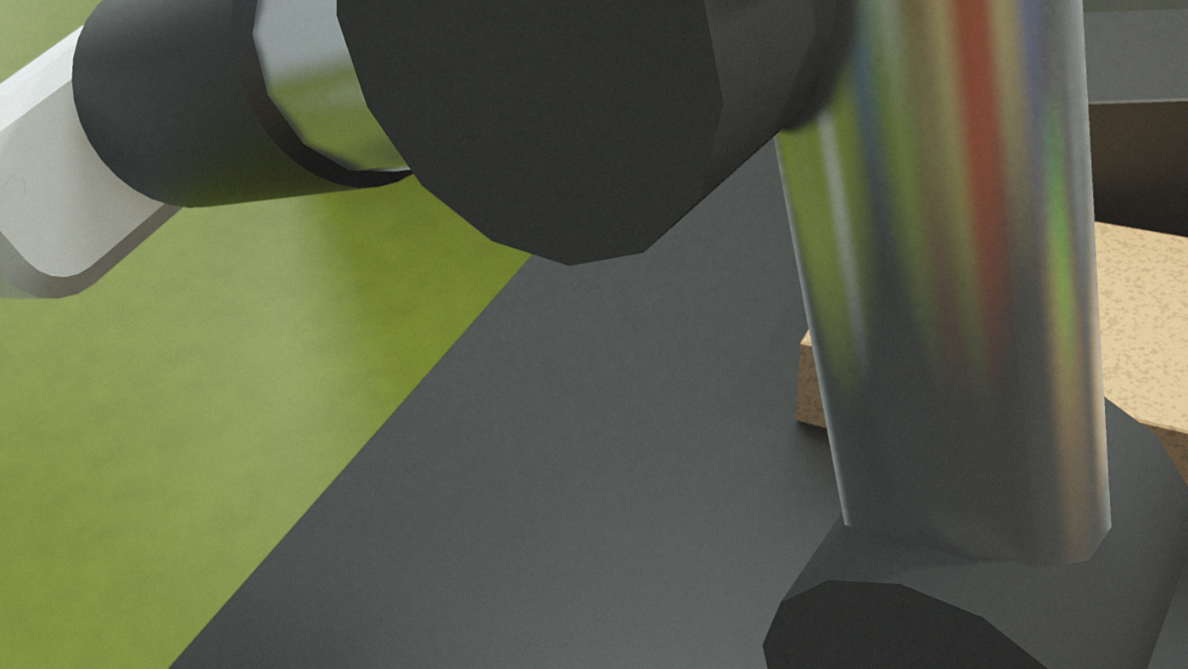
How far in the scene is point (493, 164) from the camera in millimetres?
167

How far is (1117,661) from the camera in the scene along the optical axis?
20.0 cm

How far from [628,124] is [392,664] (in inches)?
10.30

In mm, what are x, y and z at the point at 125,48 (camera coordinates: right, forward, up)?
(-92, 238, 56)

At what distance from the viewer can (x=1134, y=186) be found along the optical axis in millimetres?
495

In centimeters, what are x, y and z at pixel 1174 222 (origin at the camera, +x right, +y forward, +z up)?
(24.2, 50.4, 4.7)

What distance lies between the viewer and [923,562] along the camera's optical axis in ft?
0.66

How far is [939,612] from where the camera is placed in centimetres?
19.5

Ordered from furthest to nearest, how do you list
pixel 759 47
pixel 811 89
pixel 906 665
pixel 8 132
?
pixel 8 132
pixel 906 665
pixel 811 89
pixel 759 47

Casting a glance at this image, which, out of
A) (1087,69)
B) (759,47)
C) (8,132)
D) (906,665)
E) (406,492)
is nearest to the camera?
(759,47)

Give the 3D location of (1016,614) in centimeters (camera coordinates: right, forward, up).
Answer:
(6.7, 19.3, -4.5)

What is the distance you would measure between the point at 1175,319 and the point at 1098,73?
0.12 metres

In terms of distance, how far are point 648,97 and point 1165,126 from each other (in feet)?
1.32

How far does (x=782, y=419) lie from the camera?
1.488 ft

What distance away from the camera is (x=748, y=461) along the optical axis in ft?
1.43

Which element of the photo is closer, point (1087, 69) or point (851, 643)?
point (851, 643)

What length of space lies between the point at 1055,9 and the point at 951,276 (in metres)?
0.04

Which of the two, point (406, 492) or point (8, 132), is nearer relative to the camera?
point (8, 132)

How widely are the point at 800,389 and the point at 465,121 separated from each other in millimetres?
296

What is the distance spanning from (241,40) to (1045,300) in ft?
0.46

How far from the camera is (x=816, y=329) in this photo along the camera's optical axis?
0.20 m

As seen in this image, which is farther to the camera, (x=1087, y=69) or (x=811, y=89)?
(x=1087, y=69)

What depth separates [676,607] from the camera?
38.2 cm
